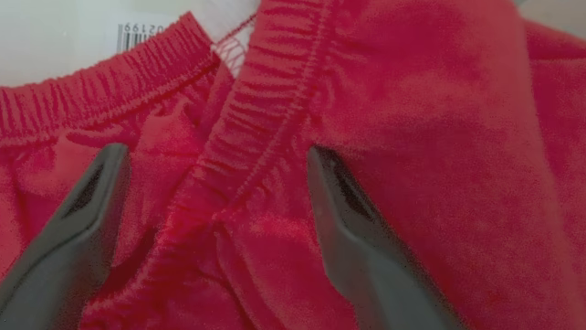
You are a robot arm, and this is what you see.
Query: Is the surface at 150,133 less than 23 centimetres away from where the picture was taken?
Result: yes
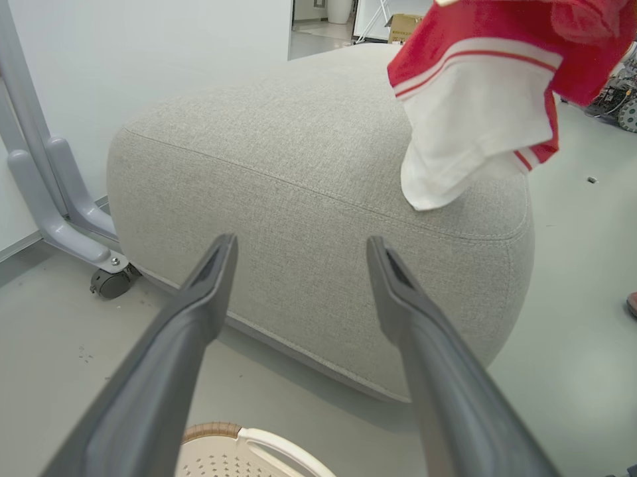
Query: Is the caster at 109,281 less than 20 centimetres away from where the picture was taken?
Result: no
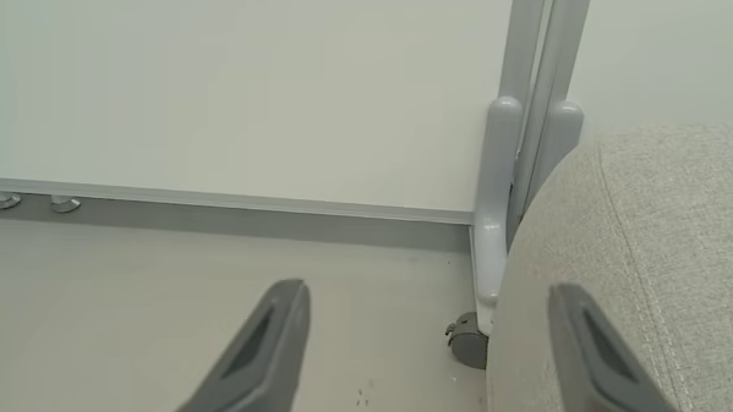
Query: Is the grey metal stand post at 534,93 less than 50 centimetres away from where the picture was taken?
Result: no
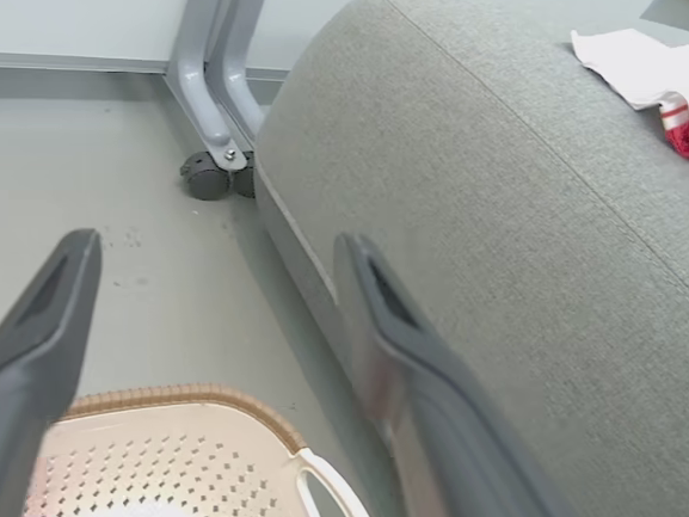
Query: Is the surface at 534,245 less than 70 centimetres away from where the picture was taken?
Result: yes
